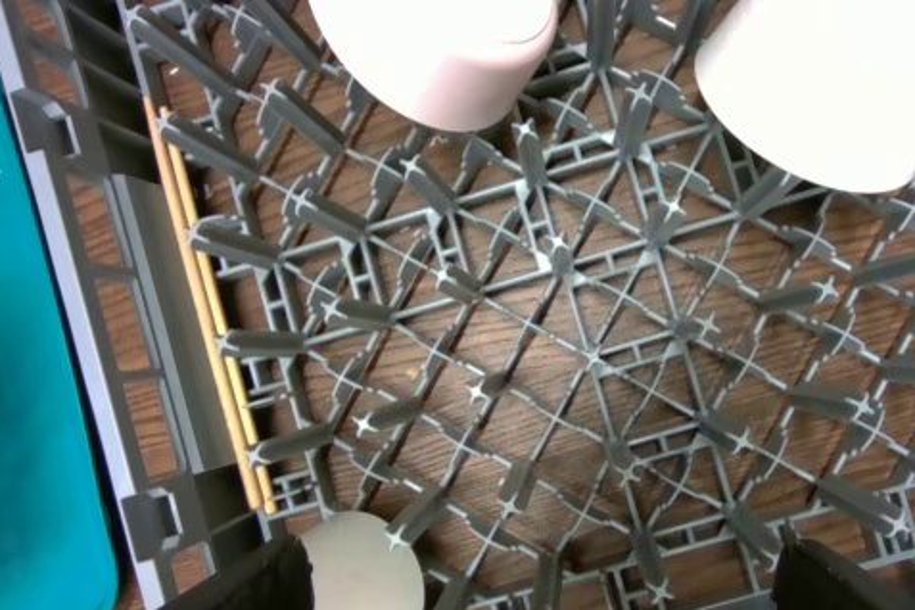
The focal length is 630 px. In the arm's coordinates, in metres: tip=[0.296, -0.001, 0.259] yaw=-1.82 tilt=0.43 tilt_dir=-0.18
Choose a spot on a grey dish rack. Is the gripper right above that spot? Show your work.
Grey dish rack: at (108, 41)
Going straight down, the gripper lands at: (558, 407)
Offset right in the image ≈ -0.258 m
Offset up in the image ≈ 0.206 m
Image right, in the arm's axes = (cos(yaw), sin(yaw)) = (cos(-1.82), sin(-1.82)) = (-0.247, -0.969)
Image up, in the arm's axes = (-sin(yaw), cos(yaw)) = (0.969, -0.247)
Move = offset right * image right + offset up * image up = -0.258 * (-0.247, -0.969) + 0.206 * (0.969, -0.247) = (0.263, 0.199) m
New position = tip + move = (0.296, -0.001) + (0.263, 0.199) = (0.559, 0.198) m
Length of the move = sqrt(0.263^2 + 0.199^2) = 0.330 m
Lined up (within 0.02 m)? 0.330 >= 0.02, so no
